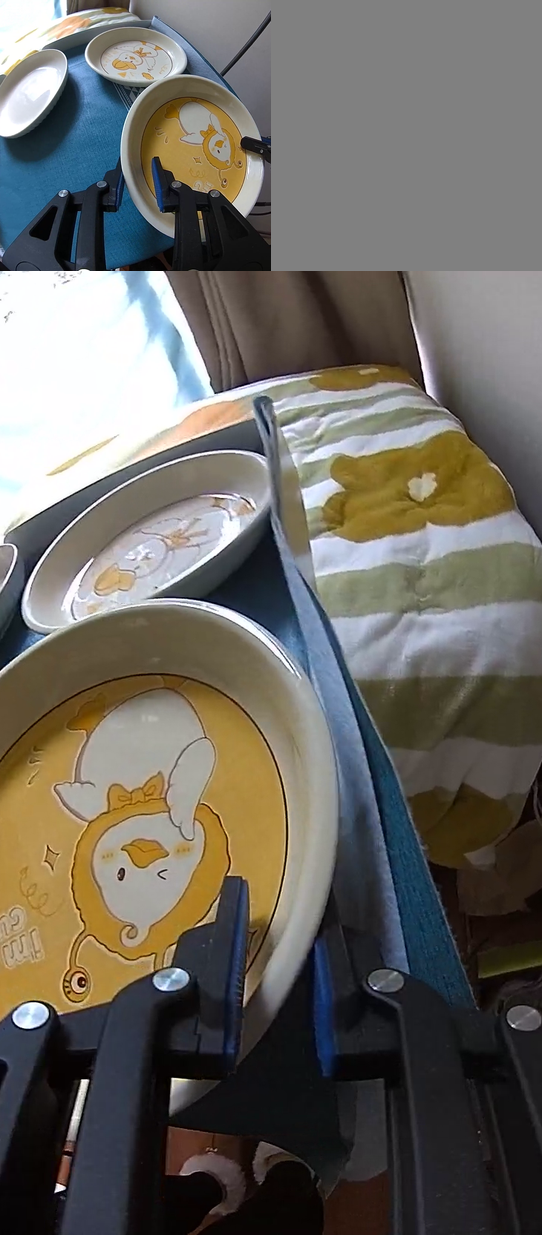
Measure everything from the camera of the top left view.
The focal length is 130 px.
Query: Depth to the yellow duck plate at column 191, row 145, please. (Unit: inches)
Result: 5.5 inches.
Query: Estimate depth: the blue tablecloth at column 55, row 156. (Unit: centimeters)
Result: Its depth is about 14.7 centimeters.
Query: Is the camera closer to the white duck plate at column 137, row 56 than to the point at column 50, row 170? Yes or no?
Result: no
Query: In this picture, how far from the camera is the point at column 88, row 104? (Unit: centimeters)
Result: It's about 17.3 centimeters away.
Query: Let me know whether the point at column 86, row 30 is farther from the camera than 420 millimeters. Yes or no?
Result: no
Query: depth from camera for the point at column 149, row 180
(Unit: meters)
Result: 0.121 meters.
